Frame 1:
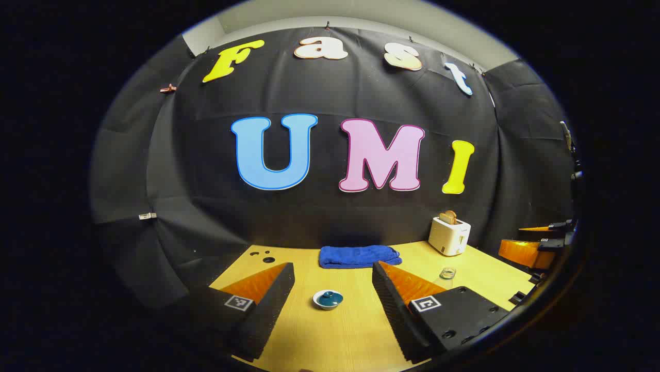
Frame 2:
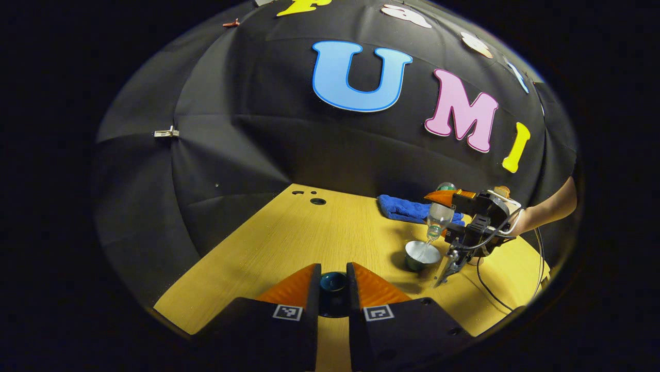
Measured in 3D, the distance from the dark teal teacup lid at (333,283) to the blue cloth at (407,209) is 19.9 inches.
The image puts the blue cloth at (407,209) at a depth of 21.1 inches.
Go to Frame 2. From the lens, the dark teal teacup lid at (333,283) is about 4.2 inches away.
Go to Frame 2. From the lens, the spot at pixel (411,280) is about 9.6 inches away.
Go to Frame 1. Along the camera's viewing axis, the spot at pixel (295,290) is 17.5 inches out.
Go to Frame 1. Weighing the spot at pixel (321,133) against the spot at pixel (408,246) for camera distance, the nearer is the spot at pixel (321,133).
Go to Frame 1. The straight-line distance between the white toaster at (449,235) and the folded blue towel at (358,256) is 16.6 inches.
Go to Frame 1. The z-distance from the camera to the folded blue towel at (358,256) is 25.2 inches.
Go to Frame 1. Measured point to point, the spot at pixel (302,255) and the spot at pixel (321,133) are 22.9 inches apart.
